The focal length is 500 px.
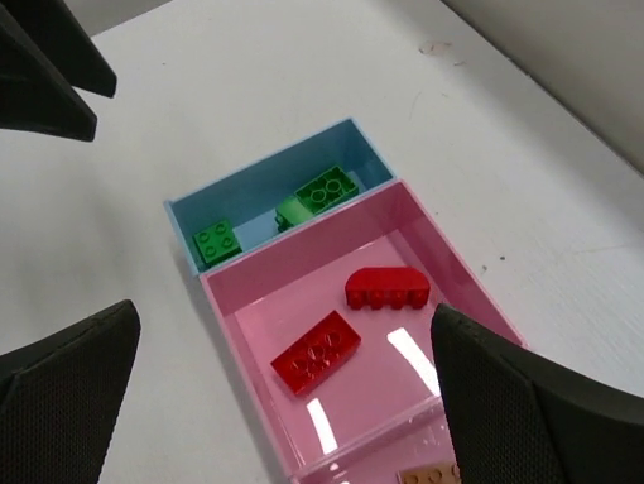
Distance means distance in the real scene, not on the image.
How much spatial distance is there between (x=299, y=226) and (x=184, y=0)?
432 millimetres

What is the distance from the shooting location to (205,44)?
1.930ft

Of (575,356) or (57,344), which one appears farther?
(575,356)

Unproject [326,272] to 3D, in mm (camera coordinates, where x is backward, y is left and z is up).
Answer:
(-420, -4, -26)

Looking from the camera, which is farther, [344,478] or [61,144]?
[61,144]

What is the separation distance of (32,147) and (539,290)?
0.531 metres

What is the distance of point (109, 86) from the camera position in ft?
0.943

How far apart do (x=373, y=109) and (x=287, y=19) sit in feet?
0.591

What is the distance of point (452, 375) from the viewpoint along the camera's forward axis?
128mm

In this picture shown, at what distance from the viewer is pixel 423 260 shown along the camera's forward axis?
406mm

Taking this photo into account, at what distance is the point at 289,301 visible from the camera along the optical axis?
41.0 centimetres

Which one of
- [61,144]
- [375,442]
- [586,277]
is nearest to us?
[375,442]

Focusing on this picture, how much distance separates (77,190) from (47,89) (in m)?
0.303

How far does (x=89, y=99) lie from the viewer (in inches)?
22.09

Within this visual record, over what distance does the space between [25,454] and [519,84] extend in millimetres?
529

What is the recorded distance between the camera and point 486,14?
21.14 inches

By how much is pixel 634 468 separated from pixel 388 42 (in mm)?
558

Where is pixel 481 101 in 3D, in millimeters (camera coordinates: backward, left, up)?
(-502, -159, 139)

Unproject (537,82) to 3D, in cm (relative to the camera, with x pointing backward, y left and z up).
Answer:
(-51.4, -21.9, 16.2)

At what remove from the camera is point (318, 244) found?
39.2cm

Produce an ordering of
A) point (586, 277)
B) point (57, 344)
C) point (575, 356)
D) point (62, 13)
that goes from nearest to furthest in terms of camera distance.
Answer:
point (57, 344), point (62, 13), point (575, 356), point (586, 277)

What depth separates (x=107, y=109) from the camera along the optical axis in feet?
1.807

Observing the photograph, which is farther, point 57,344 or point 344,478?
point 344,478
